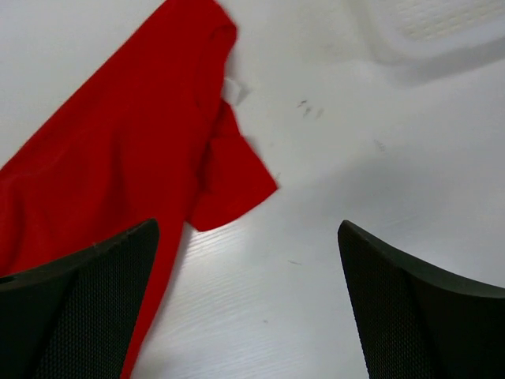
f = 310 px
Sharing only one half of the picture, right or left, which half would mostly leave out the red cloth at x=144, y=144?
Right
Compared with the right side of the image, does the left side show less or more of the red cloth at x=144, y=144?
More
